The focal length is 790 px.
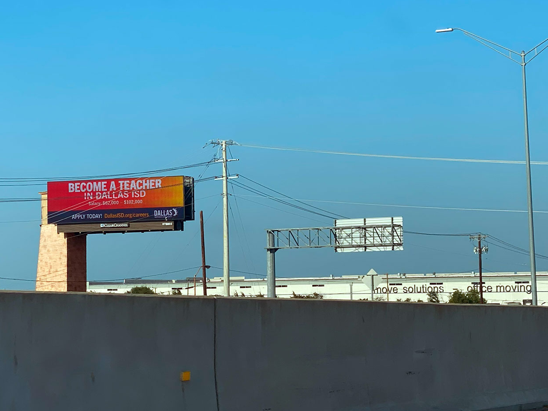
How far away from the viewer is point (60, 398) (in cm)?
702

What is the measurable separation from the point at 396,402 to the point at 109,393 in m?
4.17

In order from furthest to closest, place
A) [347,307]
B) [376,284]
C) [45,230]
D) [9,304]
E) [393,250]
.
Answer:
[45,230] → [393,250] → [376,284] → [347,307] → [9,304]

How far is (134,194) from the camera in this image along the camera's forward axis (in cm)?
7574

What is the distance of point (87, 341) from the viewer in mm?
7325

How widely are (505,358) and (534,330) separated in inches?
35.1

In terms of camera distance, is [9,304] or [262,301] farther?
[262,301]

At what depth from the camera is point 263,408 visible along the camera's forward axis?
868 cm

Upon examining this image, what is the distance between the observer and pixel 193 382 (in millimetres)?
8103

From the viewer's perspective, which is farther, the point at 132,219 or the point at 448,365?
the point at 132,219

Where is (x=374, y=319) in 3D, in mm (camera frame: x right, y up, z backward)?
(1283, -1455, -10102)

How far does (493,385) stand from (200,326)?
5.13 m

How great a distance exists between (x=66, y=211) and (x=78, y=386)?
72.6m

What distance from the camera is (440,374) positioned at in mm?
10689

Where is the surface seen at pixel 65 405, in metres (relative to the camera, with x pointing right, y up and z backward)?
(-1.84, -1.77, -7.03)

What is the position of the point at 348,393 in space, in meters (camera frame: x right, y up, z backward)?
(0.90, -2.28, -9.58)

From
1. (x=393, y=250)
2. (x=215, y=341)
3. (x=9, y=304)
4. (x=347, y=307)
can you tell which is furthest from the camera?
(x=393, y=250)

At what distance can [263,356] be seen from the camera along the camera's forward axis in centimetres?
883

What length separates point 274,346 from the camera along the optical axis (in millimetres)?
8974

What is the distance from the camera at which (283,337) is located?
9096 millimetres

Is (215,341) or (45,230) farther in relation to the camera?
(45,230)

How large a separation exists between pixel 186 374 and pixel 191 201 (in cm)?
6741

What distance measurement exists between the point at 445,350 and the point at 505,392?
1369mm
